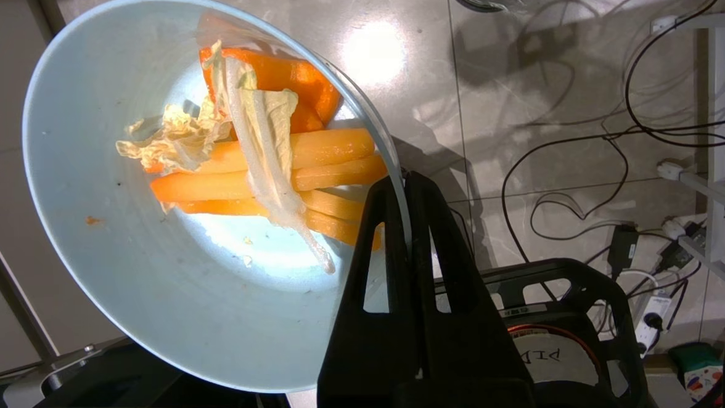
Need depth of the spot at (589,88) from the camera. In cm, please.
91.7 centimetres

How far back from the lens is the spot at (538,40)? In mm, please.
895 millimetres

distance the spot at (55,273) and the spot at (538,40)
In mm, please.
1213 millimetres

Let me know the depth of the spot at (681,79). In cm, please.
88.1 centimetres

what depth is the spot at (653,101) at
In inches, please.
35.7 inches

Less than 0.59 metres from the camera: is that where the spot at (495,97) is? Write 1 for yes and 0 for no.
0

